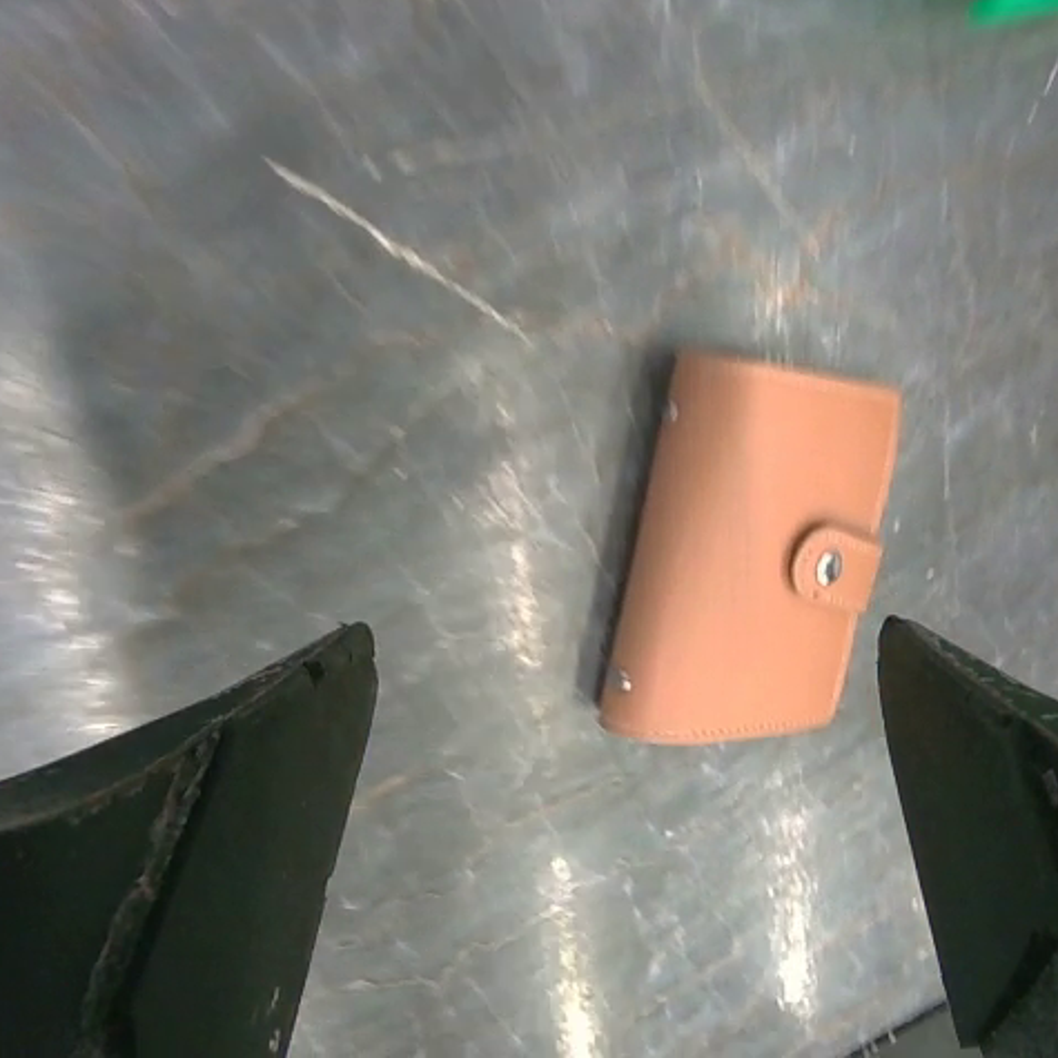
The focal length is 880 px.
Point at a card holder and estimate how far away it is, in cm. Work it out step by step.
Pixel: (751, 573)
Endpoints: (716, 739), (797, 369)
Size in pixels = sqrt((797 - 716)**2 + (739 - 369)**2) = 379 px
Real size ~ 10.4 cm
Depth = focal length * real size / size in pixels = 880 * 10.4 / 379 = 24.1 cm
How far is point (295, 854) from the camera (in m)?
0.11
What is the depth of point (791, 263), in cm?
24.4
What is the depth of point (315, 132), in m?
0.18
